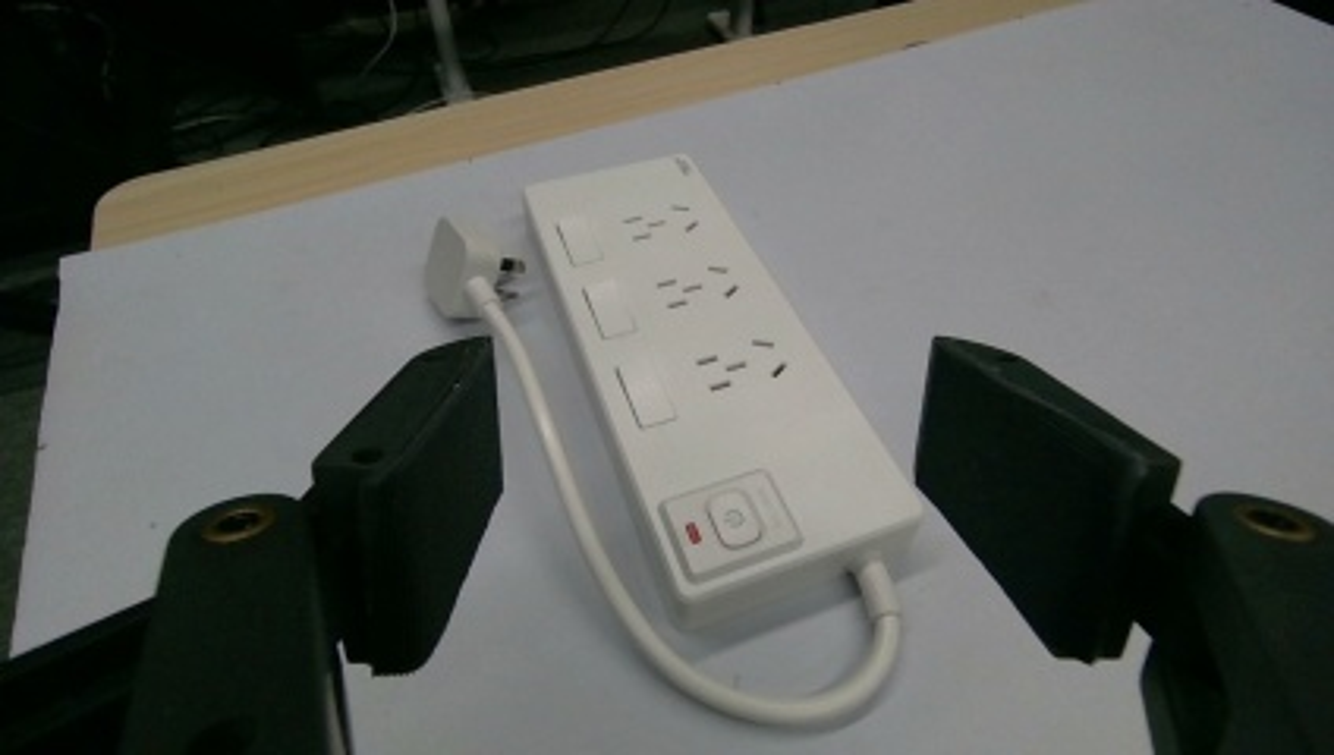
- Suppose the gripper picks items starting from the bottom of the frame and working up. Which of the power strip or the plug does it pick first?
- The power strip
- Which way should the plug slide to get farther from the centre of the photo, right or left?
- Left
- Rotate the picture 90 degrees clockwise. Does the power strip end up above or below the plug?
- Below
